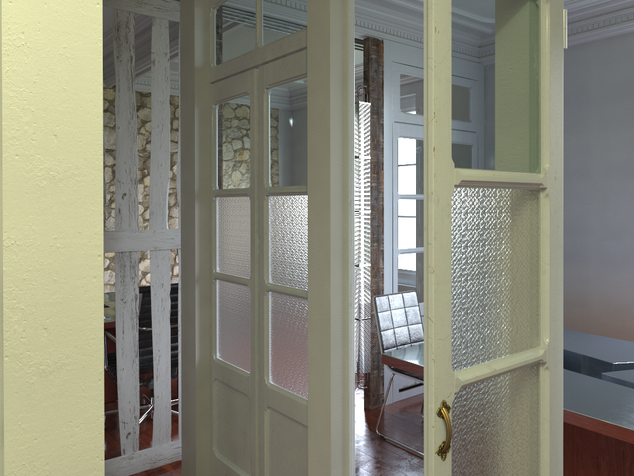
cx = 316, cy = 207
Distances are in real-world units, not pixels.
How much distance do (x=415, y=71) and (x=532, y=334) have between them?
336 centimetres

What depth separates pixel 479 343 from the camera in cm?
122

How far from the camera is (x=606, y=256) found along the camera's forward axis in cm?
413

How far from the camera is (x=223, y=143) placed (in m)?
2.80

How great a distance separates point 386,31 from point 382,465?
303 cm

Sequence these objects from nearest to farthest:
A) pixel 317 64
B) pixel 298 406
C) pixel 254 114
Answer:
pixel 317 64
pixel 298 406
pixel 254 114

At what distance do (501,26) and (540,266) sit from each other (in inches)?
23.2

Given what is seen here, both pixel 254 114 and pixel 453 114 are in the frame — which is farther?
pixel 254 114

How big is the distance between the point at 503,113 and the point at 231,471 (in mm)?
2287

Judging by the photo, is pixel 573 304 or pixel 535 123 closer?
pixel 535 123

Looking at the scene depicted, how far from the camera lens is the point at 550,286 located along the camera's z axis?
1.37 m

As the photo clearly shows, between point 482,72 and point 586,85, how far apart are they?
3.53 metres

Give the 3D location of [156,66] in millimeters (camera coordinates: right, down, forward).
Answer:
(-927, -811, 3164)

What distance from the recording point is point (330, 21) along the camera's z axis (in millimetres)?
1979

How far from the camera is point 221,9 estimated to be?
2.82 m

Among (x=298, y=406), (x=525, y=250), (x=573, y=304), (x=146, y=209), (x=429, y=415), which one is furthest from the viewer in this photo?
(x=146, y=209)

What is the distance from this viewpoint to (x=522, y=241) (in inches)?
52.0

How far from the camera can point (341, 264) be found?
6.61ft

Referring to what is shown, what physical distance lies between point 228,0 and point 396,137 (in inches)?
75.0

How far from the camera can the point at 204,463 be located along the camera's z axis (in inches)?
114

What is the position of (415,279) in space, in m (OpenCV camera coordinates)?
(0.80, 0.58, 4.42)

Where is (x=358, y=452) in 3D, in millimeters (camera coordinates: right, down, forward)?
(256, 1519, 3404)

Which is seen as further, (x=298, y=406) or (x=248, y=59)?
(x=248, y=59)
